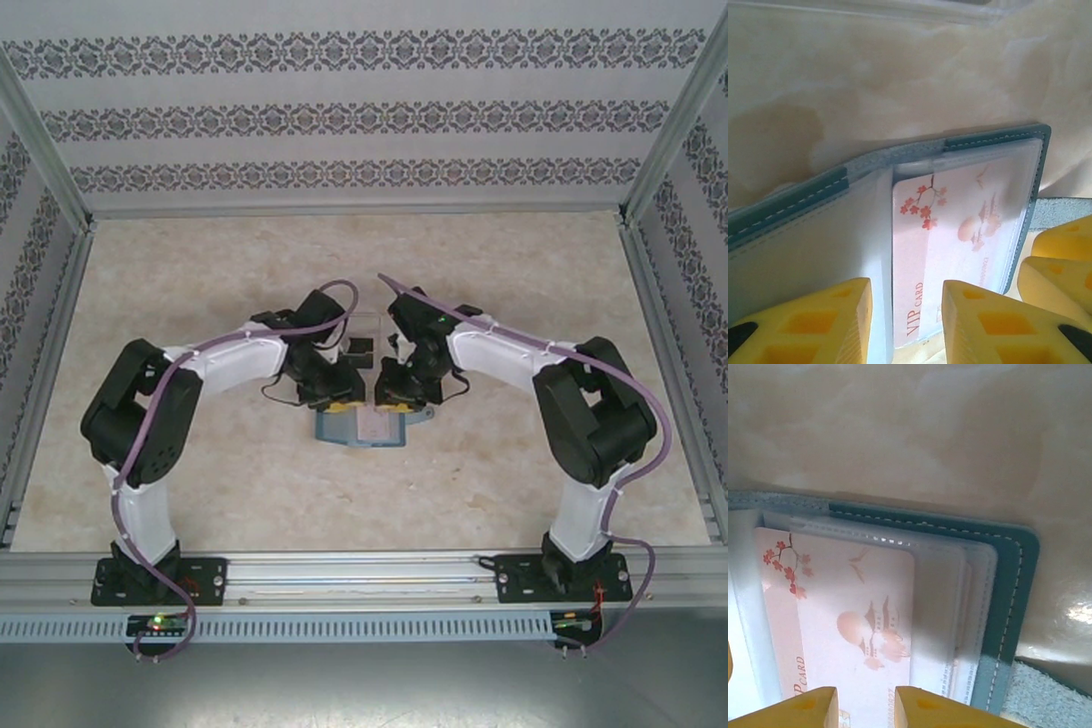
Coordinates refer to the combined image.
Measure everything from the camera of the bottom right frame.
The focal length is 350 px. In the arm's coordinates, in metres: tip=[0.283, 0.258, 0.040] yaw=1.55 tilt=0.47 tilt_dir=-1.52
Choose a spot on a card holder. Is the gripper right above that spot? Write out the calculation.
Card holder: at (1014, 611)
Going straight down, the gripper lands at: (896, 654)
Gap right in the picture ≈ 0.031 m
Gap up in the picture ≈ 0.020 m
Picture right, in the arm's axes = (cos(yaw), sin(yaw)) = (cos(1.55), sin(1.55)) = (0.021, 1.000)
Picture up, in the arm's axes = (-sin(yaw), cos(yaw)) = (-1.000, 0.021)
Move = gap right * picture right + gap up * picture up = 0.031 * (0.021, 1.000) + 0.020 * (-1.000, 0.021) = (-0.019, 0.031) m
Goal = tip + move = (0.283, 0.258) + (-0.019, 0.031) = (0.264, 0.289) m
Distance to move = sqrt((-0.019)^2 + 0.031^2) = 0.036 m
Lined up (within 0.02 m)? 0.036 >= 0.02, so no
